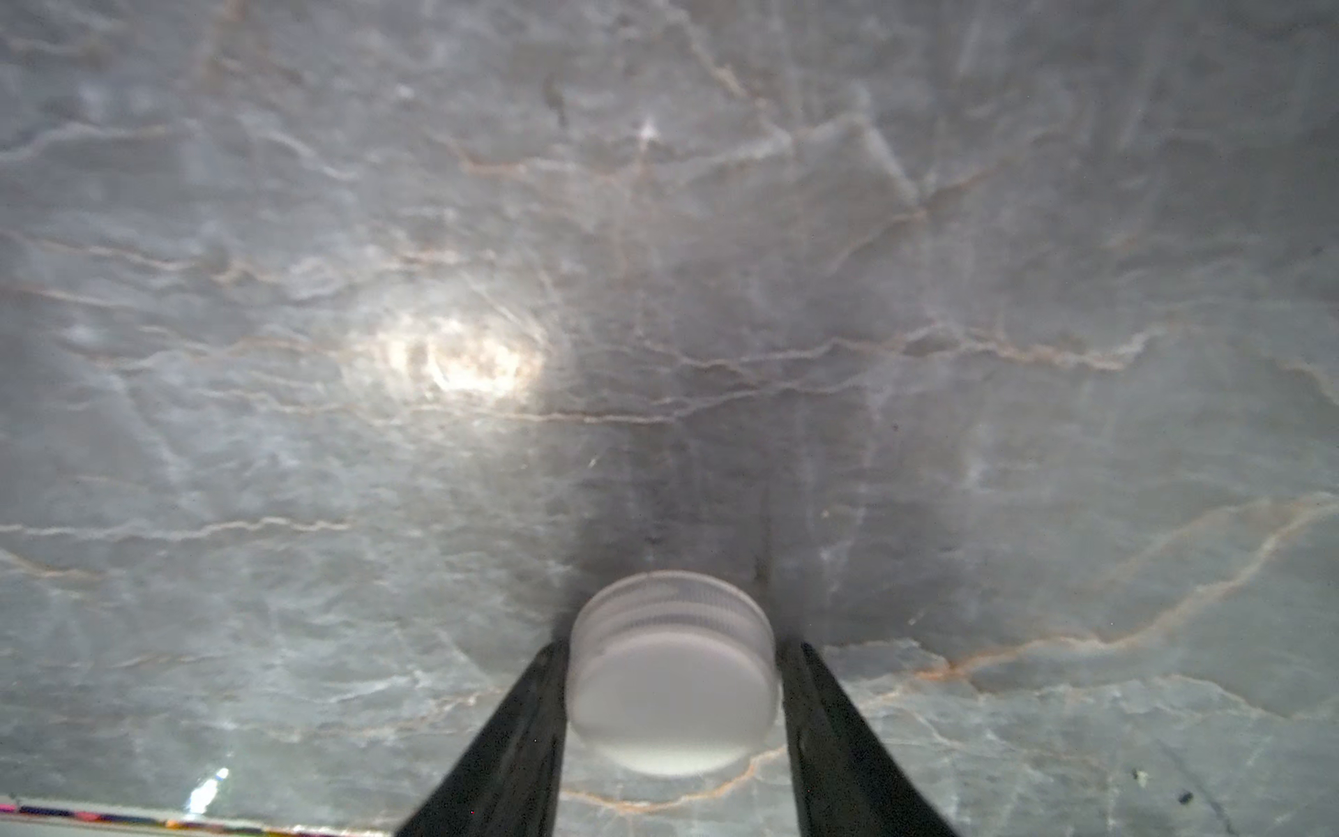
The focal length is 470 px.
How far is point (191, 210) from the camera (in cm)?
6.1
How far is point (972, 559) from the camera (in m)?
0.08
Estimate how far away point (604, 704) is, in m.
0.08
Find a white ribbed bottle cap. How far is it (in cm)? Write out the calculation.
Pixel: (671, 669)
Edges: (568, 673), (775, 673)
Apparent span = 775 - 568 = 207 px
Actual span ≈ 3.7 cm
Distance from the camera = focal length × actual span / apparent span = 470 × 3.7 / 207 = 8.4 cm
